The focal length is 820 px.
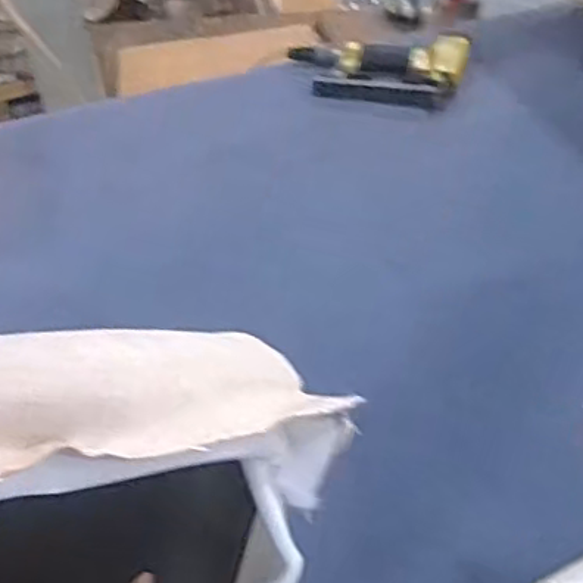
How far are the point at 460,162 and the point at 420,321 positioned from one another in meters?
0.286

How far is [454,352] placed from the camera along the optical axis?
32.69 inches

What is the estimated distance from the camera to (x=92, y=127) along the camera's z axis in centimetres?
107.7

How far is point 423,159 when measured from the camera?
3.499 ft

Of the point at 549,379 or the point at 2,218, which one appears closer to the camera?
the point at 549,379

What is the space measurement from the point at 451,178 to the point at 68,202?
472 millimetres

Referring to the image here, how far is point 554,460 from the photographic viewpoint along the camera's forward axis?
0.734 m

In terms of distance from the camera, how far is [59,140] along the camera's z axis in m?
1.056

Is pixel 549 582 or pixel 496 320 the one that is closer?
pixel 549 582

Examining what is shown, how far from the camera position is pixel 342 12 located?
238.0cm

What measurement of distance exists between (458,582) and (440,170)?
0.557 meters

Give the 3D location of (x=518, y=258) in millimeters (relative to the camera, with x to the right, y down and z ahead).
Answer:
(262, -36, 976)

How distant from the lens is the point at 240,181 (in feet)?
3.433

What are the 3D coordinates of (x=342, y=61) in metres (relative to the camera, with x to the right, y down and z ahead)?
(0.070, -0.321, 1.194)

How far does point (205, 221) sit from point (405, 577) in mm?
508

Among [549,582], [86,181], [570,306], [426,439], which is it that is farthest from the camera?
[86,181]

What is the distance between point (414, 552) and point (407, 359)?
0.205 m

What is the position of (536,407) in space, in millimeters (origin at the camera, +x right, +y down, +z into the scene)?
(231, 111, 787)

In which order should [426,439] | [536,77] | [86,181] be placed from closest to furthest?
1. [426,439]
2. [86,181]
3. [536,77]

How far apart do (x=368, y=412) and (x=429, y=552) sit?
0.459 ft

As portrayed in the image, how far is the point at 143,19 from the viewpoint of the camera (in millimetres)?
2348

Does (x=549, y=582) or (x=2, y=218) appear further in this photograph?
(x=2, y=218)

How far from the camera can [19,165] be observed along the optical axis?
1024 millimetres
